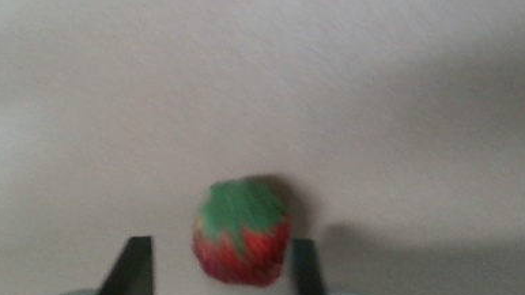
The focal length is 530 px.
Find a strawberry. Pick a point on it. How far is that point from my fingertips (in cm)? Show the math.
Where the fingertips would meet: pixel (223, 268), depth ≈ 16.4 cm
Strawberry: pixel (241, 227), depth ≈ 16.3 cm
Forward = object depth - fingertip depth = 16.3 - 16.4 = -0.1 cm
Right of the fingertips ≈ 0.6 cm
Down from the fingertips ≈ -1.3 cm
Distance = √(forward² + right² + down²) = √((-0.1)² + 0.6² + (-1.3)²) = 1.4 cm
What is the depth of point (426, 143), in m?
0.157
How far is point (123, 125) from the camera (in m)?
0.204
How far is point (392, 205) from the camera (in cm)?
16.4
